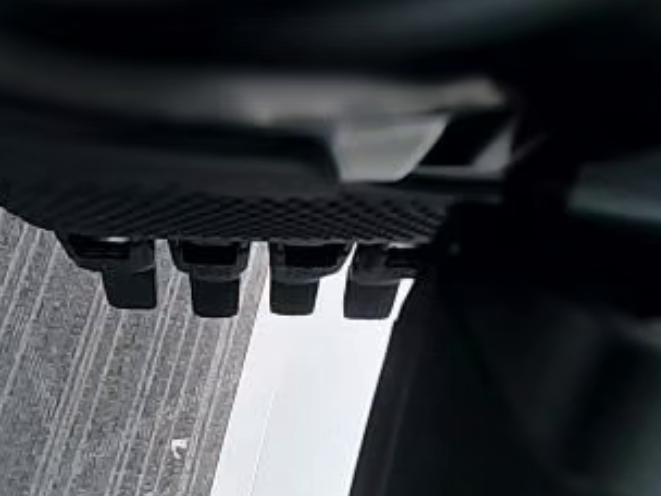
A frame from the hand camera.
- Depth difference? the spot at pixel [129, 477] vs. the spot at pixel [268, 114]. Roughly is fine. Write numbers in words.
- fifty-one centimetres
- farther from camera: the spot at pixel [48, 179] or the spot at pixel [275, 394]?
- the spot at pixel [275, 394]
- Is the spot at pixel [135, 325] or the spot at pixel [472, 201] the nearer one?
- the spot at pixel [472, 201]
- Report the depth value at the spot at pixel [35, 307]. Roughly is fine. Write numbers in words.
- fifty-eight centimetres
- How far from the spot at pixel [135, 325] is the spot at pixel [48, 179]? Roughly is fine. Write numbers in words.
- fifty-eight centimetres
